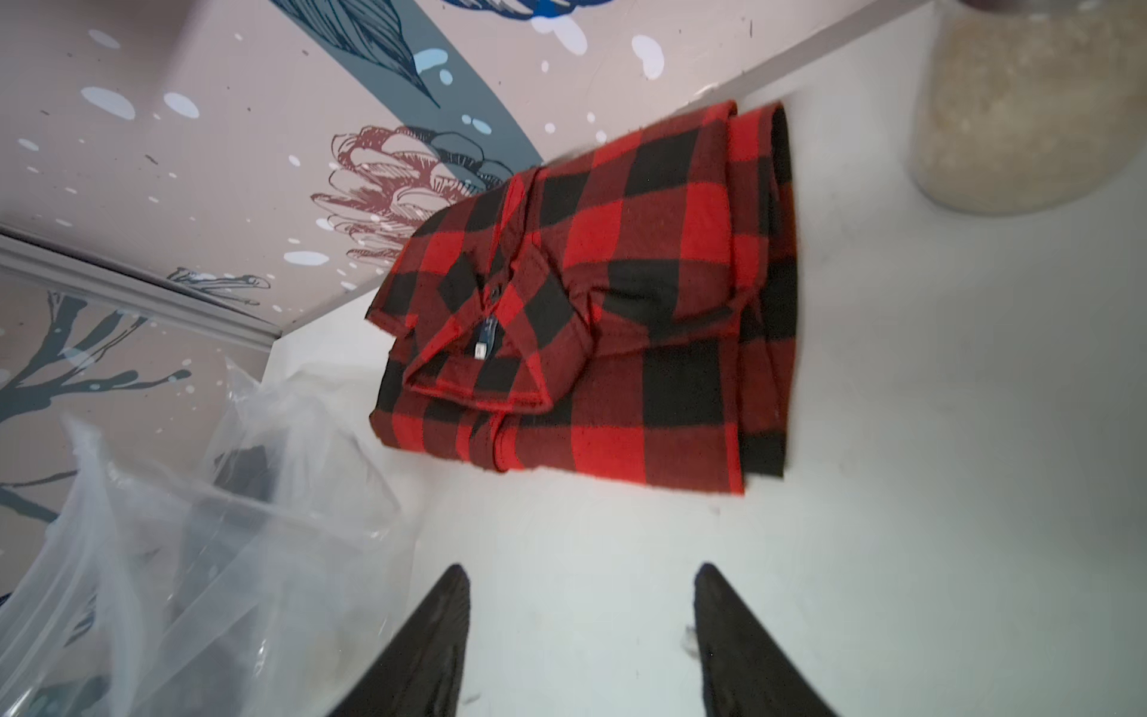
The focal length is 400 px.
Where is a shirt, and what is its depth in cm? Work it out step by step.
Position in the image: (583, 305)
Edges: (575, 470), (588, 153)
Size in pixels = sqrt((588 - 575)^2 + (470 - 153)^2) = 317 px
Physical size ≈ 19.1 cm
Depth = focal length * physical size / size in pixels = 400 * 19.1 / 317 = 24.1 cm
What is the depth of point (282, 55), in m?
0.30
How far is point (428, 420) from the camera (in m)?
0.29
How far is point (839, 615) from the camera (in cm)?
14.7
